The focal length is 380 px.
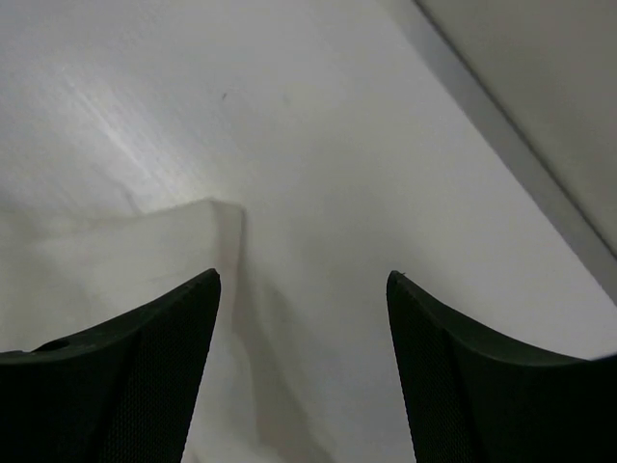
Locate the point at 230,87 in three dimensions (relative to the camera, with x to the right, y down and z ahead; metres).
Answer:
(-0.047, -0.077, 0.204)

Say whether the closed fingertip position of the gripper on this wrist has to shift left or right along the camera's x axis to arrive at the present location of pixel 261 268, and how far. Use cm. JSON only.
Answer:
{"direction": "left", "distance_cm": 2.5}

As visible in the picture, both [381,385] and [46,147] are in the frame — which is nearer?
[46,147]

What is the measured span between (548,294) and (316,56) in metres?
0.20

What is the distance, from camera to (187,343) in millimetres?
110

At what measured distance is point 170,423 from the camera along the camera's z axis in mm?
98

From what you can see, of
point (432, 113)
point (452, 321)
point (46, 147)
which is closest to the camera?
point (452, 321)

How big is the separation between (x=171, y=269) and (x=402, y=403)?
0.16 meters

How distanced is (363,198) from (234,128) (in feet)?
0.27

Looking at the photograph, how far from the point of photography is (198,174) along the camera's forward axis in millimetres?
203

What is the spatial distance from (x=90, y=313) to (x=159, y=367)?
0.13 metres

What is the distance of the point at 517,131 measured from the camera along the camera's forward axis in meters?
0.23

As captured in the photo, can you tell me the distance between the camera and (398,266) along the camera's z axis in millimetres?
224

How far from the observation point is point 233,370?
0.21 metres

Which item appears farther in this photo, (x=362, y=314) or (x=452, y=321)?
(x=362, y=314)

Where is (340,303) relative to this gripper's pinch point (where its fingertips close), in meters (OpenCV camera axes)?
(0.020, 0.024, 0.070)

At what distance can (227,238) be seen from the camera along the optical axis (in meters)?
0.21

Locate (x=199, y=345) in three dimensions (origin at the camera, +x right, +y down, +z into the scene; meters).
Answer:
(-0.038, 0.038, 0.121)

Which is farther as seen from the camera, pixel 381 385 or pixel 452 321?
pixel 381 385

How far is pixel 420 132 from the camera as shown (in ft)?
0.73

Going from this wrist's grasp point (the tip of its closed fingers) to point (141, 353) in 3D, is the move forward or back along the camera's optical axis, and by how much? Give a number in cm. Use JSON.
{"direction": "back", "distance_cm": 6.7}

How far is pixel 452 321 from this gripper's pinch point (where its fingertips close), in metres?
0.07

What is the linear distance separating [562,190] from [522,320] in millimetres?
88

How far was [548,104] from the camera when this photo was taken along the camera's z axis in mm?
207

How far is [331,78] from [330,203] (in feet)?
0.23

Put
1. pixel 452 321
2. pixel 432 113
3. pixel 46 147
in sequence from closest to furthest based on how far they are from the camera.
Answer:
pixel 452 321 → pixel 46 147 → pixel 432 113

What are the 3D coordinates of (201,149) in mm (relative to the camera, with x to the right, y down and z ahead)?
(-62, -43, 203)
